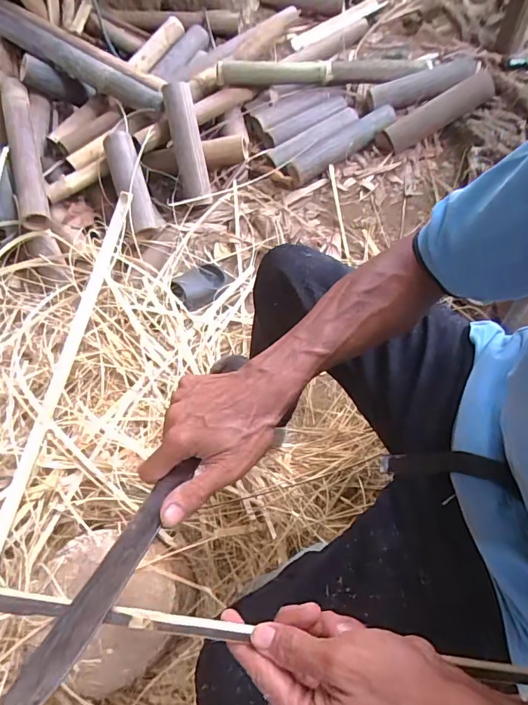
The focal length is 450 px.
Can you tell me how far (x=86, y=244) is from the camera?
3.663ft

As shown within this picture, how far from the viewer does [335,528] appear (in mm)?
920

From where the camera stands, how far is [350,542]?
0.510m

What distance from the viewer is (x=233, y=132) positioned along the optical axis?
52.15 inches

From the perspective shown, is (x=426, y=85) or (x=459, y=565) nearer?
(x=459, y=565)

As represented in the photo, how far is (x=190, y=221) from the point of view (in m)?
1.253

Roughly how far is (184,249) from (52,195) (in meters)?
0.389

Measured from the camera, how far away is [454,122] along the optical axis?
4.233 feet

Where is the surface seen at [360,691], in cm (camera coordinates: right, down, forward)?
(5.4, 19.0, 25.0)

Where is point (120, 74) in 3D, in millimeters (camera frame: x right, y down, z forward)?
(-400, -772, 1242)

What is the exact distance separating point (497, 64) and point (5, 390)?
171.0 centimetres

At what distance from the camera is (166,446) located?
37.3 centimetres

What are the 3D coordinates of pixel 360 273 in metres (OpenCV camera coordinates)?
(0.094, -0.076, 0.433)

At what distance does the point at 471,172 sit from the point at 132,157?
2.966ft

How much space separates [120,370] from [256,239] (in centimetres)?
51.7

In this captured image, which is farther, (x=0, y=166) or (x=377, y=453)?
(x=0, y=166)

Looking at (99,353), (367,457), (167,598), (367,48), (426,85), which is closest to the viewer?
(167,598)

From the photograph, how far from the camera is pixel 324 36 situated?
1.528 m

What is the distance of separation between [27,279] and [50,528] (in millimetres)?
616

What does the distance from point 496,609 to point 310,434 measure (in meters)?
0.603

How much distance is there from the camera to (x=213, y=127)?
1344mm

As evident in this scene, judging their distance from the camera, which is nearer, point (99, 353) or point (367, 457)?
point (367, 457)

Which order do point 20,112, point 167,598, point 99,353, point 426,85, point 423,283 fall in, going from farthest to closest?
point 426,85
point 20,112
point 99,353
point 167,598
point 423,283
